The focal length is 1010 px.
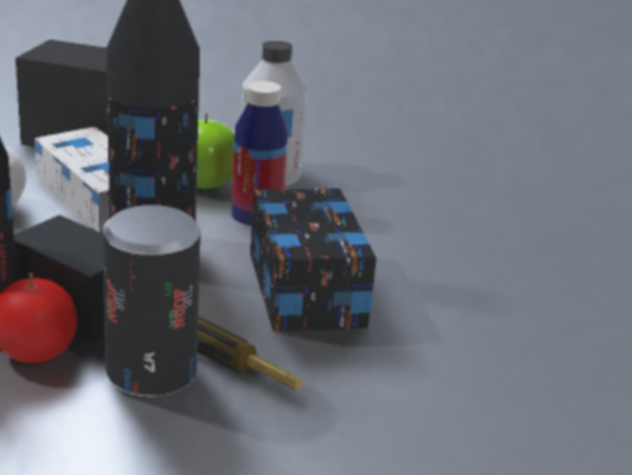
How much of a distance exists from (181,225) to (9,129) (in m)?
0.52

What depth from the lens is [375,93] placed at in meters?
1.30

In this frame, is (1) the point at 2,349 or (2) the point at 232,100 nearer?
(1) the point at 2,349

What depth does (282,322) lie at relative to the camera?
30.98 inches

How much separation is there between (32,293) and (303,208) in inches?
9.64

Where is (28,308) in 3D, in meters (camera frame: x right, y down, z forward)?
(-0.202, 0.050, 0.693)

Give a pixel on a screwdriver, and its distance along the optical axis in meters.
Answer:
[238, 354], 0.727 meters

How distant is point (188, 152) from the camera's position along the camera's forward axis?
82.2 cm

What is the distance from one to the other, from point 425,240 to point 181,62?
0.982 feet

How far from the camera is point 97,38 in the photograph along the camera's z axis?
1.43m

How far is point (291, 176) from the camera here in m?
1.03

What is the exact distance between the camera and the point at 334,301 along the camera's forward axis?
78.7 centimetres

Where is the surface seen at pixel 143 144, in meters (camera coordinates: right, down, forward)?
(-0.138, -0.074, 0.799)

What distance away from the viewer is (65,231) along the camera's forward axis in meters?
0.79

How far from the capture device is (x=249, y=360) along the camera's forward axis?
2.390 ft

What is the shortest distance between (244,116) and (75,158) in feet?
0.57
